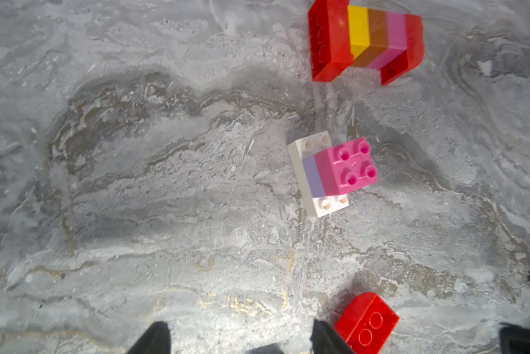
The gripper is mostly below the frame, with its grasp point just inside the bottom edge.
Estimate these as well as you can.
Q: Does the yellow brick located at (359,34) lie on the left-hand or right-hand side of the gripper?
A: right
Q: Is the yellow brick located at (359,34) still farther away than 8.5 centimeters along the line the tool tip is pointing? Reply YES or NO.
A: YES
